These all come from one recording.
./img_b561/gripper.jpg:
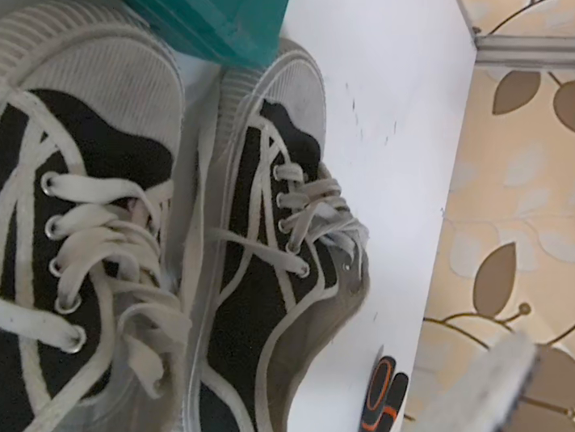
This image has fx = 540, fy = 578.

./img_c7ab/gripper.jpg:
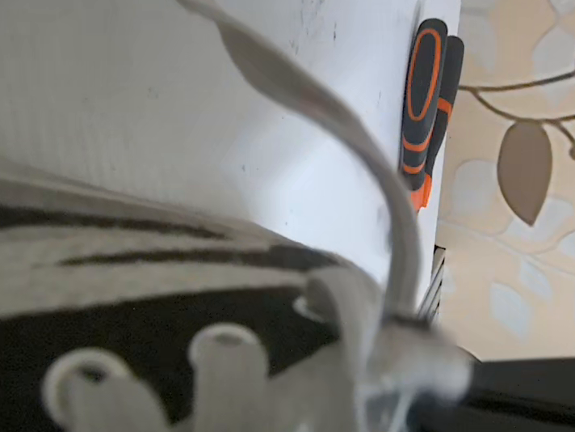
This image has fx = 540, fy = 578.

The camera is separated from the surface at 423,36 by 13 inches.
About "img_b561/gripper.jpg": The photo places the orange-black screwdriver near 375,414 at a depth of 23 inches.
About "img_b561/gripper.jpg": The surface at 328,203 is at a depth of 13 inches.
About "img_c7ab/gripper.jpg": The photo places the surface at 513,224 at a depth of 23 inches.
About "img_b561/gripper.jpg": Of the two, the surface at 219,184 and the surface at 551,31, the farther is the surface at 551,31.
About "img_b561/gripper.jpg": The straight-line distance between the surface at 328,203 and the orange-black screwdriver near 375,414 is 13 inches.
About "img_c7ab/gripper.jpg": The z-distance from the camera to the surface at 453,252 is 25 inches.
